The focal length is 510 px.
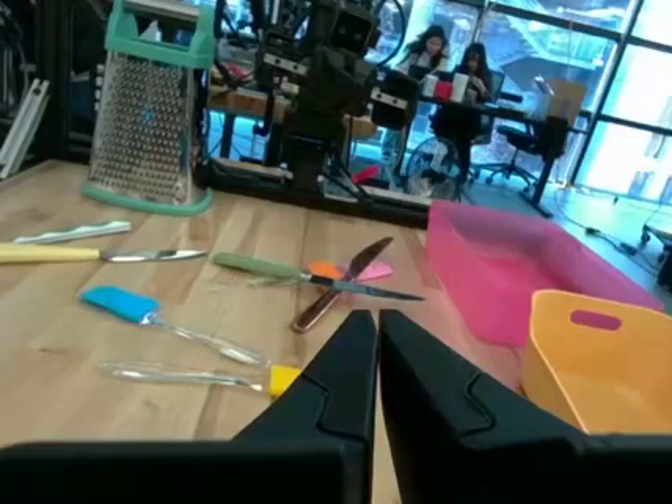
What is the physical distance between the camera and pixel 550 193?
4721mm

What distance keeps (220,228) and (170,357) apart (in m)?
0.263

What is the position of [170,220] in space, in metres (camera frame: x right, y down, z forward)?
(-0.198, -0.037, 0.611)

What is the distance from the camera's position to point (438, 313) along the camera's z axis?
1.749ft

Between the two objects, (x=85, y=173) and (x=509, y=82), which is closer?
(x=85, y=173)

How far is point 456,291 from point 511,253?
0.666 feet

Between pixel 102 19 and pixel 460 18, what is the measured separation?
163.58 inches

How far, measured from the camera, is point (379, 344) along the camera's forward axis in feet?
0.293

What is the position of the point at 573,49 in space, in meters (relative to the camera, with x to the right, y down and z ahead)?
(2.012, -1.713, 4.292)

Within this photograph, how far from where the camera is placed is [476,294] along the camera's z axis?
1.658ft

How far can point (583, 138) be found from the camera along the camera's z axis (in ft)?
15.157

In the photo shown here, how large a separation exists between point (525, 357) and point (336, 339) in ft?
1.254

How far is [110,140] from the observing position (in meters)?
0.607

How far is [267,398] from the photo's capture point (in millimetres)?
358

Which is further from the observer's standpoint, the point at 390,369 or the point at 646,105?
the point at 646,105

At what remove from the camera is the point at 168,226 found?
0.590 m

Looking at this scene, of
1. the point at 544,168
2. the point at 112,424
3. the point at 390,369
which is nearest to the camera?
the point at 390,369

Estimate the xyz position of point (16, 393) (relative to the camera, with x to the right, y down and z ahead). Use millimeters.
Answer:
(-197, 87, 312)

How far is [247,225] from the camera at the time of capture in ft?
2.121

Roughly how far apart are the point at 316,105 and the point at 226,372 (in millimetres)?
317

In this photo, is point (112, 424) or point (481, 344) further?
point (481, 344)

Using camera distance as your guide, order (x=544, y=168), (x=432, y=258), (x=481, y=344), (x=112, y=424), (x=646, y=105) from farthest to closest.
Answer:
(x=646, y=105)
(x=544, y=168)
(x=432, y=258)
(x=481, y=344)
(x=112, y=424)

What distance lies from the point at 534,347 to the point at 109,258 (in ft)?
1.280
